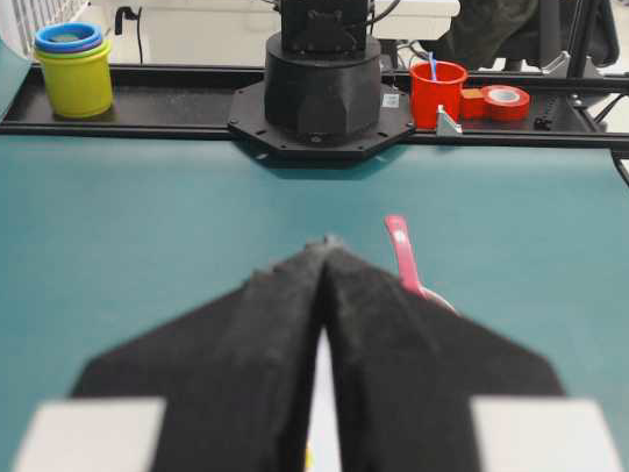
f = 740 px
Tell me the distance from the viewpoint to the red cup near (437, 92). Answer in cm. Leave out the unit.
80.0
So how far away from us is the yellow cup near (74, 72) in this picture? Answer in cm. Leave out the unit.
77.0
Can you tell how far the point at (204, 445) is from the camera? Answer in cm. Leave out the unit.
5.9
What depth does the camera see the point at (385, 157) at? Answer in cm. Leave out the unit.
75.4
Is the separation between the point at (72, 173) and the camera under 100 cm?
yes
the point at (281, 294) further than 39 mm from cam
yes
